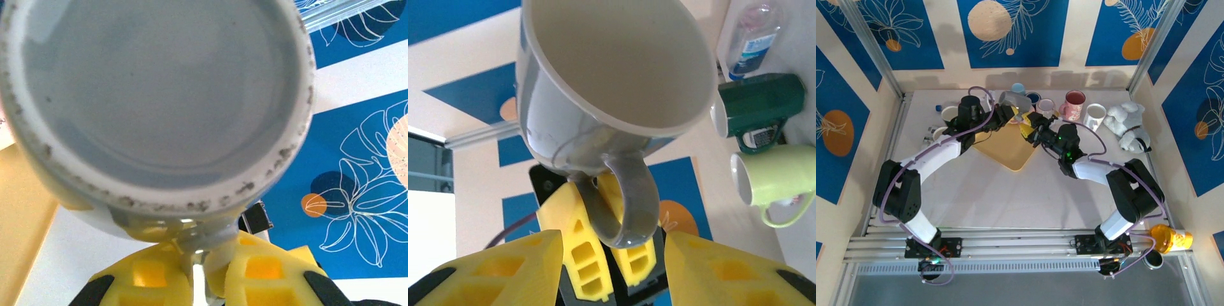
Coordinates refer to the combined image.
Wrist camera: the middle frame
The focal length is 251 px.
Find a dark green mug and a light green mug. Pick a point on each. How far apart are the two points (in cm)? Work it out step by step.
Dark green mug: pixel (755, 105), depth ≈ 34.2 cm
Light green mug: pixel (774, 178), depth ≈ 33.6 cm
Gap in the image plane ≈ 10.3 cm
Depth gap = 34.2 - 33.6 = 0.6 cm
Distance = √(gap in the image plane² + depth gap²) = √(10.3² + 0.6²) = 10.3 cm
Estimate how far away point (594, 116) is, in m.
0.07
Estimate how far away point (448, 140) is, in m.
0.89
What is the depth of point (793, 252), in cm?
49.5
